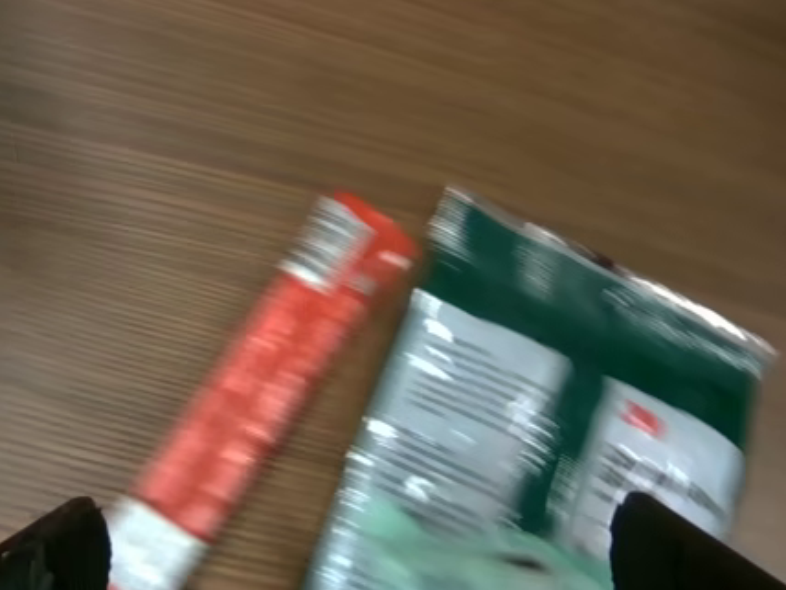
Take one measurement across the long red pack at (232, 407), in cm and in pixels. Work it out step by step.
Physical span ≈ 3.1 cm
Edge pixels: (202, 387), (280, 439)
Span in the image = √((280 - 202)² + (439 - 387)²) = 94 px
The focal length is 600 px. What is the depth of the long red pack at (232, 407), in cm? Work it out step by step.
Distance from the camera = focal length · physical span / span in the image = 600 · 3.1 / 94 = 19.8 cm
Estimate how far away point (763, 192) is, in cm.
26.0
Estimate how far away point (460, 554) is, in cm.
19.4
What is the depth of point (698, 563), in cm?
7.4
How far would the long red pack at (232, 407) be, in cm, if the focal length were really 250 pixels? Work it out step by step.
Distance from the camera = focal length · physical span / span in the image = 250 · 3.1 / 94 = 8.2 cm
